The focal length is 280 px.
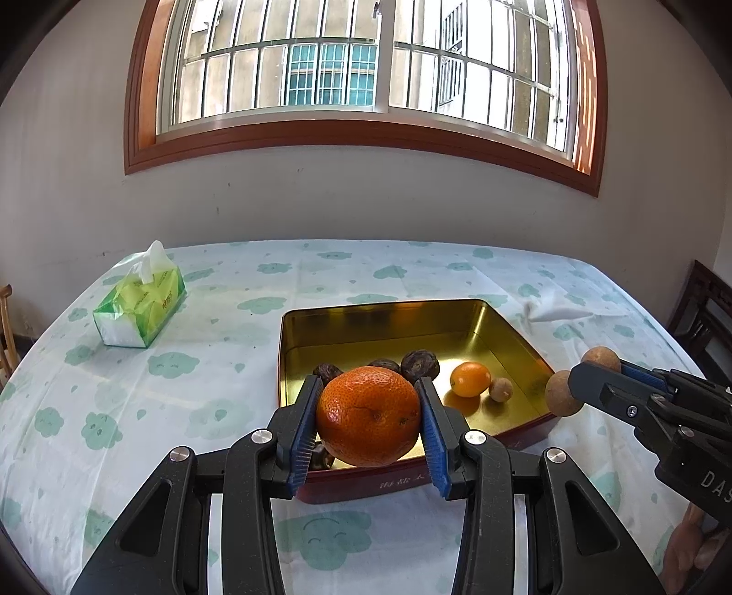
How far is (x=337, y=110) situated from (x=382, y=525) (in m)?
0.836

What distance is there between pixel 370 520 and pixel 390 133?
720 millimetres

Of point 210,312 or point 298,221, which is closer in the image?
point 210,312

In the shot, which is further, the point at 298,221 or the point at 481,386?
the point at 298,221

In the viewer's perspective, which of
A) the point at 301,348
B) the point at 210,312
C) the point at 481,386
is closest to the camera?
the point at 481,386

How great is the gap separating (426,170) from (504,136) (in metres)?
0.339

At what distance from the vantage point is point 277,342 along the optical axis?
30.9cm

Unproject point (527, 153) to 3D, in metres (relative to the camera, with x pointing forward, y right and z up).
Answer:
(0.617, 0.457, 0.448)

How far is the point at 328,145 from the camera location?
599 mm

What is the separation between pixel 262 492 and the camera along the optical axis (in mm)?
63

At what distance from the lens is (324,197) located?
0.663 m

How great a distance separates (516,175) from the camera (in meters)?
0.662

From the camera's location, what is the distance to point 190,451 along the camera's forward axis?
0.065 meters

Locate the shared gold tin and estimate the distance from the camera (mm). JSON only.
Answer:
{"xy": [517, 339], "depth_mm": 265}

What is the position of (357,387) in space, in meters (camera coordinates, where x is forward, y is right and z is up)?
(0.099, -0.004, -0.028)

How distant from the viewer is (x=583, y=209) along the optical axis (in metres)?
0.717

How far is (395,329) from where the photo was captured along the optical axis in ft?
1.045

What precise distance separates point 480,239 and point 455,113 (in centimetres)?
45.9
